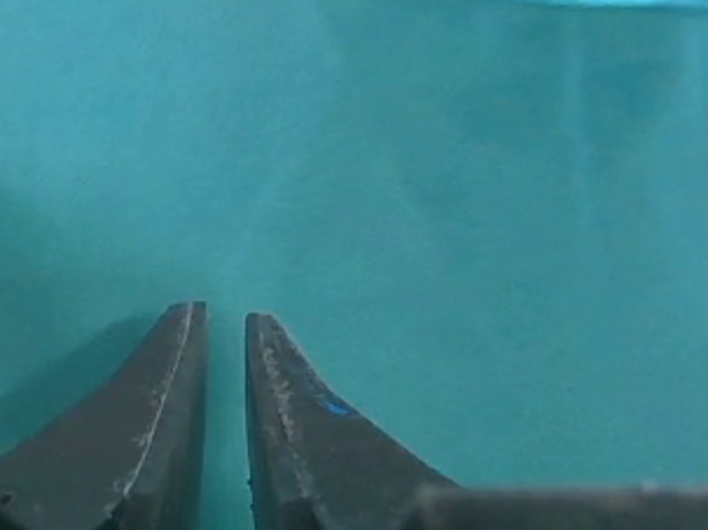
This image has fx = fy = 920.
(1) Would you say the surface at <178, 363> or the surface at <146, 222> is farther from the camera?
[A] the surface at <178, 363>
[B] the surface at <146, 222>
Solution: [B] the surface at <146, 222>
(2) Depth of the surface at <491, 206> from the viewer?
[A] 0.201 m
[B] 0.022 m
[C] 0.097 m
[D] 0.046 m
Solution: [A] 0.201 m
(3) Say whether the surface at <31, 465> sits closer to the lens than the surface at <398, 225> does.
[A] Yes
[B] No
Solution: [A] Yes
